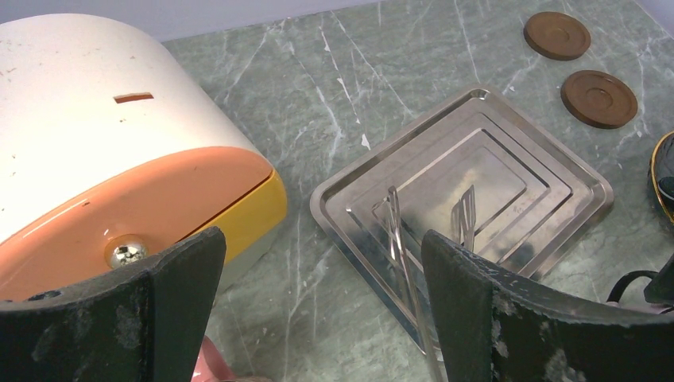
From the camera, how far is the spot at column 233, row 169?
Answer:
9.1 inches
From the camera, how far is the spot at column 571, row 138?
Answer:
19.9 inches
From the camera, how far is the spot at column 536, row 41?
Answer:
22.9 inches
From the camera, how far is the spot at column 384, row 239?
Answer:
16.9 inches
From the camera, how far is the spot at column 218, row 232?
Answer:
5.6 inches
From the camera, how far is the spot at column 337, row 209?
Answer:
17.6 inches
